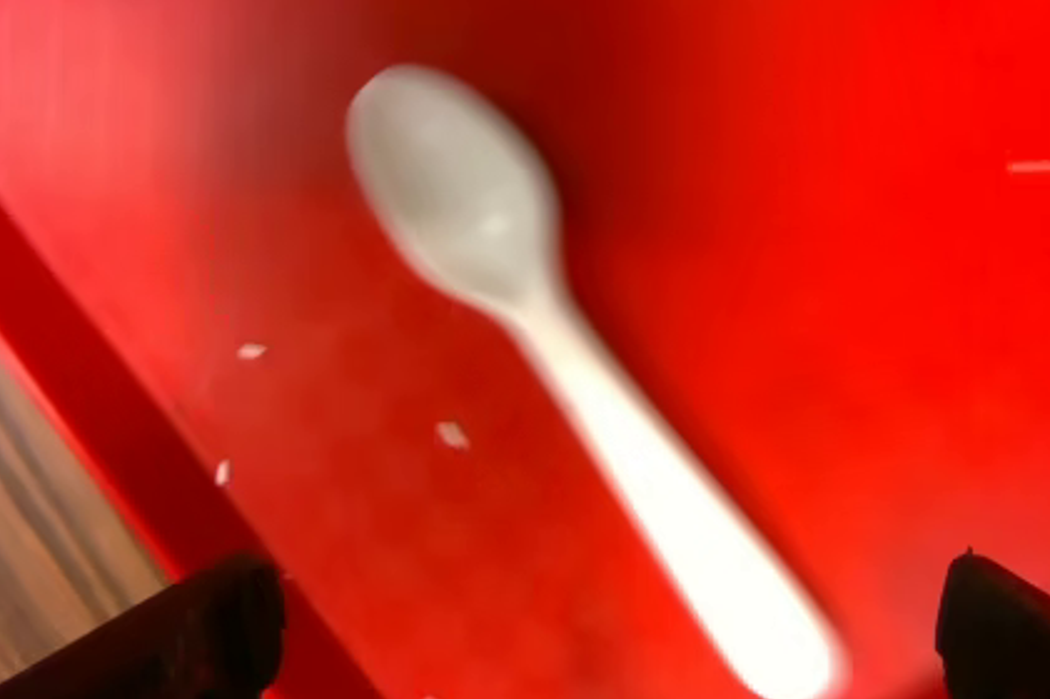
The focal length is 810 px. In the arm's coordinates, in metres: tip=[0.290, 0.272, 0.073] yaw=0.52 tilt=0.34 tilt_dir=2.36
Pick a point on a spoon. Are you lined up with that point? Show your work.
Spoon: pixel (562, 390)
Where the gripper would land: (643, 426)
Offset right in the image ≈ -0.017 m
Offset up in the image ≈ 0.007 m
Image right, in the arm's axes = (cos(yaw), sin(yaw)) = (cos(0.52), sin(0.52)) = (0.868, 0.497)
Image up, in the arm's axes = (-sin(yaw), cos(yaw)) = (-0.497, 0.868)
Move = offset right * image right + offset up * image up = -0.017 * (0.868, 0.497) + 0.007 * (-0.497, 0.868) = (-0.018, -0.002) m
Target = tip + move = (0.290, 0.272) + (-0.018, -0.002) = (0.272, 0.270) m
Length of the move = sqrt((-0.018)^2 + (-0.002)^2) = 0.018 m
Lined up (within 0.02 m)? 0.018 < 0.02, so yes
